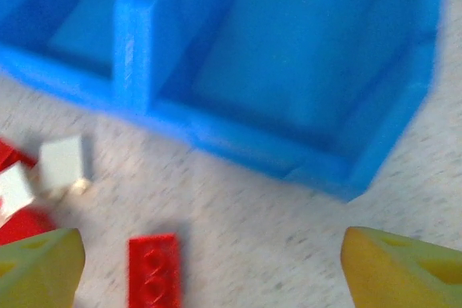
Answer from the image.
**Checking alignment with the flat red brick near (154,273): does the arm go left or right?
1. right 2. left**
2

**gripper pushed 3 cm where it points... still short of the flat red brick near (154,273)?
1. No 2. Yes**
2

